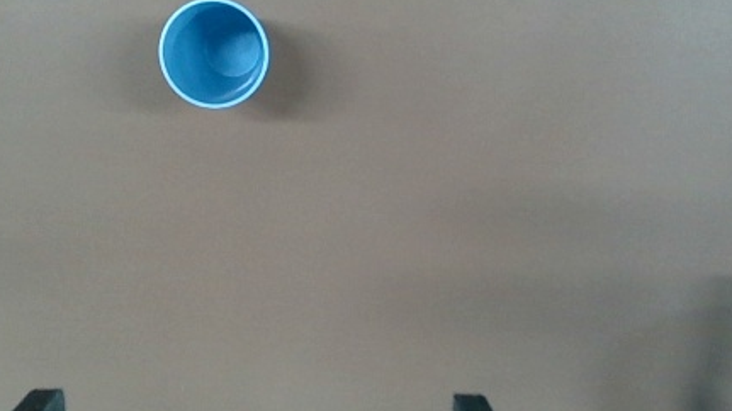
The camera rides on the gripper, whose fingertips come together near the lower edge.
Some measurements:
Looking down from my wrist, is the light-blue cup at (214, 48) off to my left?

Yes

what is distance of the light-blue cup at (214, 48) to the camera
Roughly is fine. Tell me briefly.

The light-blue cup at (214, 48) sits about 57 centimetres away.

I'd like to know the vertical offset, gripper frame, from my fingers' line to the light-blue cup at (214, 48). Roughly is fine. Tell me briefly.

It's 12 centimetres up.

